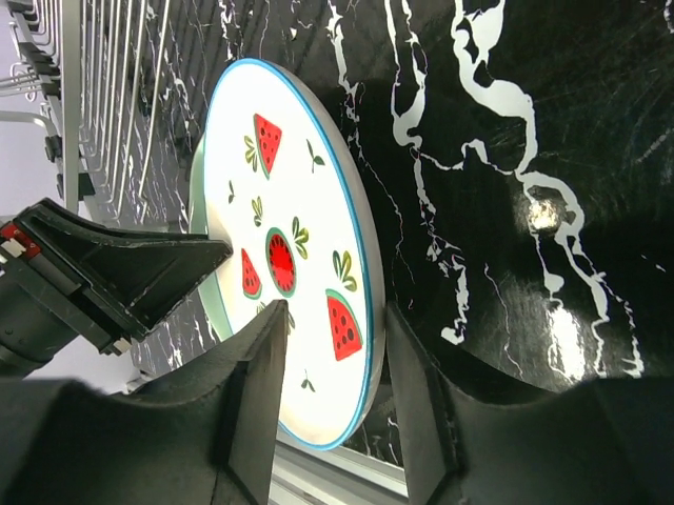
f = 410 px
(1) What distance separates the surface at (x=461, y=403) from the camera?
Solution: approximately 0.061 metres
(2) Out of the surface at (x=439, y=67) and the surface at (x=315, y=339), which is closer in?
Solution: the surface at (x=439, y=67)
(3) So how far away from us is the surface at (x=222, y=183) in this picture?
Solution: approximately 0.280 metres
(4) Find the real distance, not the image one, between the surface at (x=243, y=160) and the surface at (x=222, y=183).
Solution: approximately 0.037 metres
